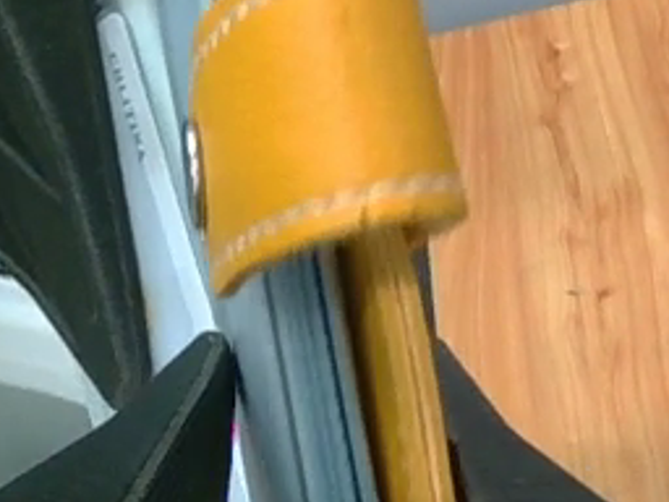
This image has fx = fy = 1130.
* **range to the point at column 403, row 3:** 9.3 cm.
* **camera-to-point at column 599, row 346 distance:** 54.8 cm.
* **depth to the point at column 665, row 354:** 53.5 cm.
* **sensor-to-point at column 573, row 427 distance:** 52.9 cm.
